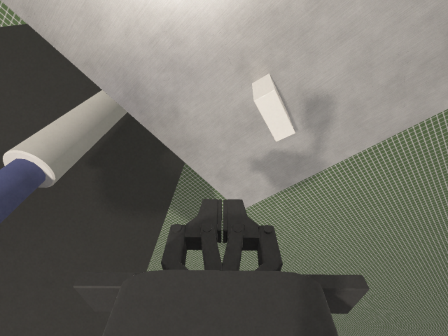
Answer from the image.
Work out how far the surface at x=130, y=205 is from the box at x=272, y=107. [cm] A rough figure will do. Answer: 55 centimeters
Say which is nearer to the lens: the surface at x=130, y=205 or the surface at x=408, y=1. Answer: the surface at x=408, y=1
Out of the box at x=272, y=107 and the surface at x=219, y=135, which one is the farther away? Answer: the surface at x=219, y=135
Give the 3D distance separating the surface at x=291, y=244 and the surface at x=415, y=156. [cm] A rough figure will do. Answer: 96 centimeters
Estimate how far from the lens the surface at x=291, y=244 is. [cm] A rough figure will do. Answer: 164 centimeters
